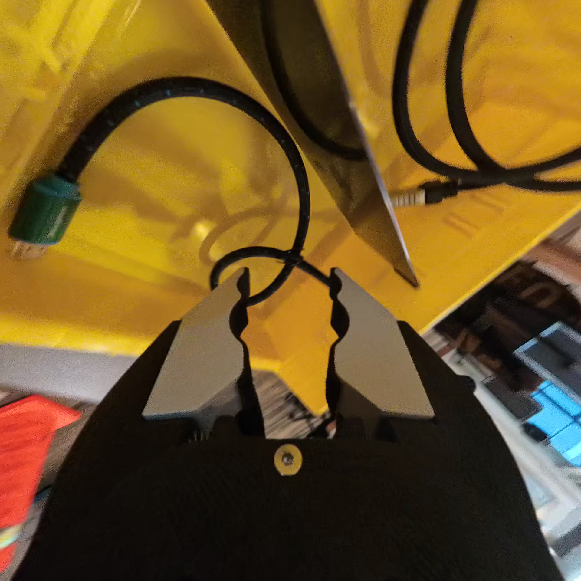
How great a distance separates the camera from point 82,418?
1289mm

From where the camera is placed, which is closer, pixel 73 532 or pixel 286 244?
pixel 73 532

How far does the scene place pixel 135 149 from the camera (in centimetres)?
11.5

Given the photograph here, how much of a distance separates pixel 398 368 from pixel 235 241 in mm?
135

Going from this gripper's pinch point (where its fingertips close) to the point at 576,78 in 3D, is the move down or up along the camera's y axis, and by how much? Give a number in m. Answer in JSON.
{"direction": "up", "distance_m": 0.108}

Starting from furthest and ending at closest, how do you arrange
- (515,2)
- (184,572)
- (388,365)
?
1. (515,2)
2. (388,365)
3. (184,572)

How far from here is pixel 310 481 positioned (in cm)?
4.7

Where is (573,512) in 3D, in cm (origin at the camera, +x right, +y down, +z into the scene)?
(500.8, 391.7, 430.7)

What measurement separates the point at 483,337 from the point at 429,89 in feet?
6.22

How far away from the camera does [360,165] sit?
0.301 feet

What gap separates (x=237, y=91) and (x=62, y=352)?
0.657 ft

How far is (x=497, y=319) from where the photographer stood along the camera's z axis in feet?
4.67

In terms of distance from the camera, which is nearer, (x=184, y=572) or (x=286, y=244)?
(x=184, y=572)

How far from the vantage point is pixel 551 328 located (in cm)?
117.8

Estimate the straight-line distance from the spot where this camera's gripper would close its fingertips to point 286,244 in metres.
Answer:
0.05

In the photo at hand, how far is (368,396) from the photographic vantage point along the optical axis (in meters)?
0.07

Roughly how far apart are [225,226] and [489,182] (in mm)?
162

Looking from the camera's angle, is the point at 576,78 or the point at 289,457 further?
the point at 576,78

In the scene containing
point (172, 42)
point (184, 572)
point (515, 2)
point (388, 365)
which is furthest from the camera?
point (515, 2)

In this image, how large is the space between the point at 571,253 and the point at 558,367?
7.082ft

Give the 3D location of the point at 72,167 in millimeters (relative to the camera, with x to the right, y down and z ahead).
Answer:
(-90, -50, 100)

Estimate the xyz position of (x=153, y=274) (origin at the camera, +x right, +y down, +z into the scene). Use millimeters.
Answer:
(-89, -10, 160)

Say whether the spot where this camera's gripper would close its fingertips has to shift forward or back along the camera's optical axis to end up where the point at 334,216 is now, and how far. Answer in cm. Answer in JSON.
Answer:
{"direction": "forward", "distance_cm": 4.3}

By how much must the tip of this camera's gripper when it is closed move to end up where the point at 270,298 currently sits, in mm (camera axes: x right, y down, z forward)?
(-19, 21, 81)

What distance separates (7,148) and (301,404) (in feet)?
9.39

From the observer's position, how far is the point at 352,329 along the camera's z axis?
0.292ft

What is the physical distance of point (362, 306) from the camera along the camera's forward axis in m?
0.10
